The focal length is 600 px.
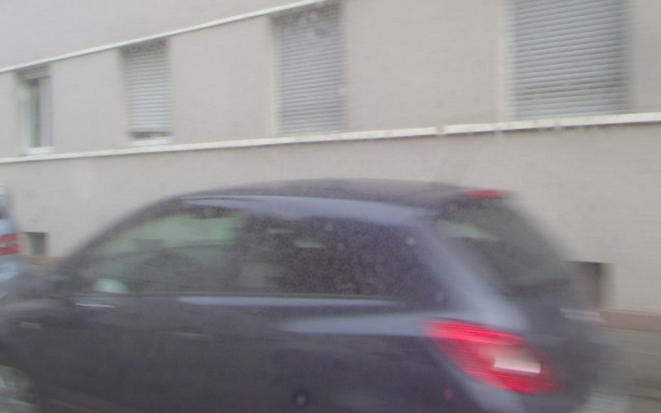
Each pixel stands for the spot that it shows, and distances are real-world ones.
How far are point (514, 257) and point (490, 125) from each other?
10.7 ft

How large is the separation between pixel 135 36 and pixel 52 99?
2.41 meters

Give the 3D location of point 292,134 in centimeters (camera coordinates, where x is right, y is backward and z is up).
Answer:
(-47, -773, 88)

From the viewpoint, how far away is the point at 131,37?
9372 millimetres

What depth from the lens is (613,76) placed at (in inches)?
208

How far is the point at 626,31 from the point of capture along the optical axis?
5.21 m

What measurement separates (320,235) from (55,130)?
957 centimetres

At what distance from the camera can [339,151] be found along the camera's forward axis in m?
7.09

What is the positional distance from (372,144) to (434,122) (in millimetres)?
821

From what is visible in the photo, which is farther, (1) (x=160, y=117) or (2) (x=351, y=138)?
(1) (x=160, y=117)

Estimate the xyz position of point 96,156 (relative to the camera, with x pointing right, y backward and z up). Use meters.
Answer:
(-3.66, -9.98, 0.78)

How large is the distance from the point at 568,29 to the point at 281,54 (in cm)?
363

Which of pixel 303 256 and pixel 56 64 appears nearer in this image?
pixel 303 256

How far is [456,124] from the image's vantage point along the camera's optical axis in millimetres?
6141

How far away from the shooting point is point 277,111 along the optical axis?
7.87 metres

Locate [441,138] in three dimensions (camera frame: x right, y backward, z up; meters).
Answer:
(1.18, -6.26, 0.69)

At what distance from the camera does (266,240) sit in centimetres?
273

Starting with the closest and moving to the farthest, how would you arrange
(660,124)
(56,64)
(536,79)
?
(660,124), (536,79), (56,64)

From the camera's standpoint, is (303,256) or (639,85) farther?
(639,85)

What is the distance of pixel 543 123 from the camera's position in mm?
5559

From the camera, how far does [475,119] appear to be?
600 cm

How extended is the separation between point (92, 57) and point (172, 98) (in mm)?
2095

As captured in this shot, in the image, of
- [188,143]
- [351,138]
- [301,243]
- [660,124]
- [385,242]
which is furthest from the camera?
[188,143]
